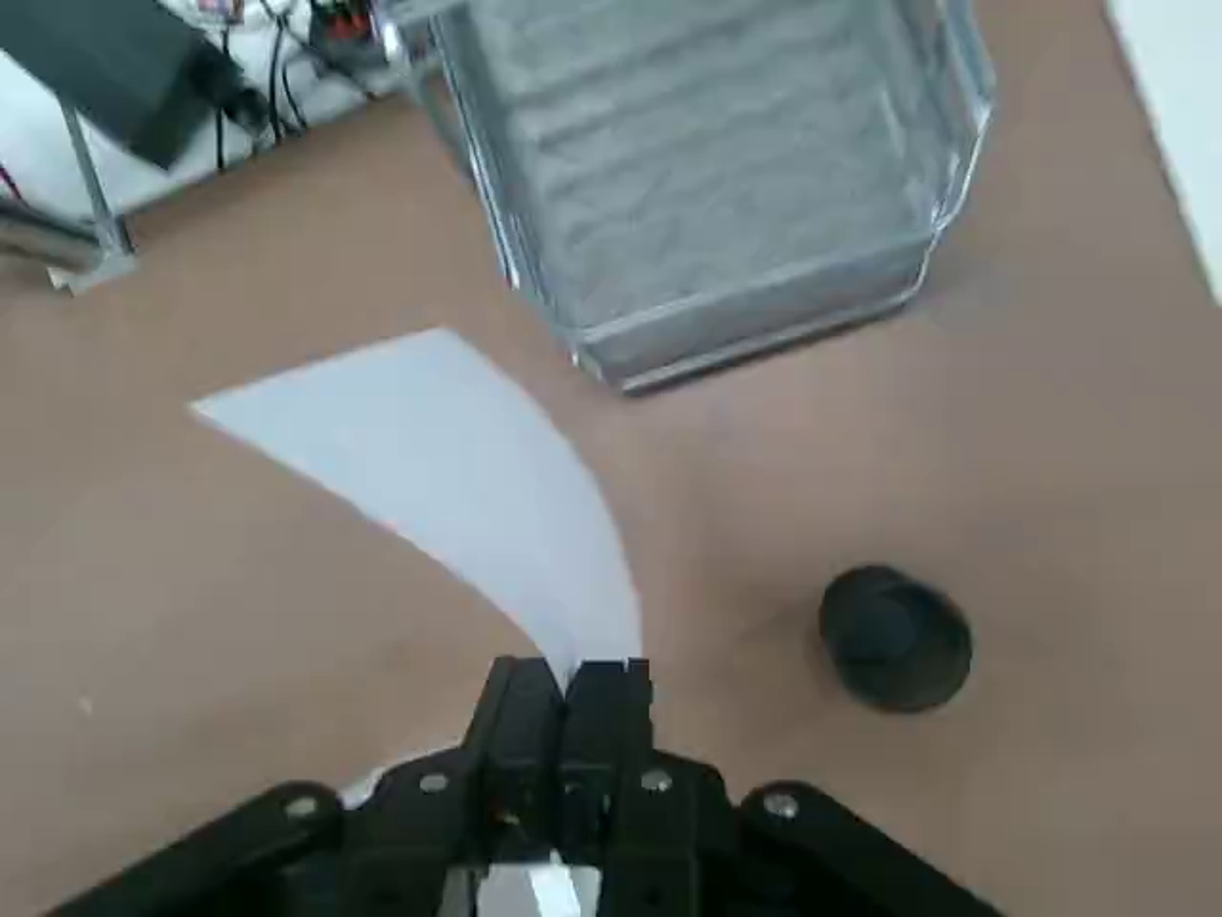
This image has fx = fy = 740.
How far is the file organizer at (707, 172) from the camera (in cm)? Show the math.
Real size ~ 27.4 cm
Edges: (480, 196), (967, 196)
Apparent size = 967 - 480 = 487 px
Distance from the camera = focal length * real size / apparent size = 740 * 27.4 / 487 = 41.6 cm
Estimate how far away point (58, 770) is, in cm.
69.6
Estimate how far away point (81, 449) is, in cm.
68.5
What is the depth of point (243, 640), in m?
0.664
